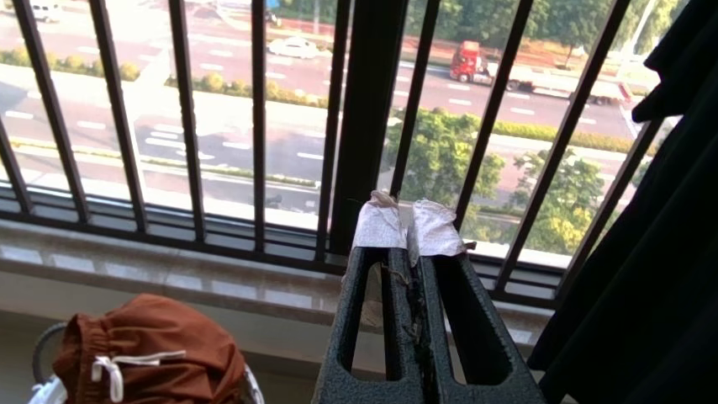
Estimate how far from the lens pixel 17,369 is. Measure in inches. 48.7
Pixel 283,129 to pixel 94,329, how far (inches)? 18.2
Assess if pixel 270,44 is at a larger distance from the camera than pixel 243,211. No
